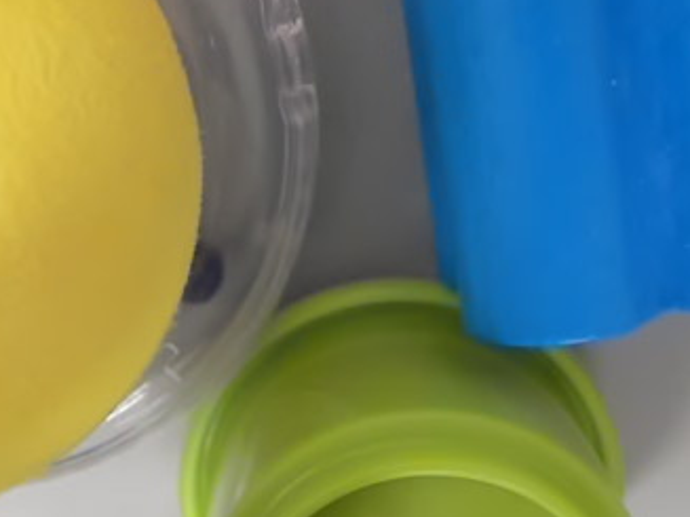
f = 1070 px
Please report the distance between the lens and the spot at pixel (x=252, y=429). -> 4.5 inches
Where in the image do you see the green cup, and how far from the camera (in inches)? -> (x=416, y=480), 4.2 inches
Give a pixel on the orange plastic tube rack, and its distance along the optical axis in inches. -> Not in frame
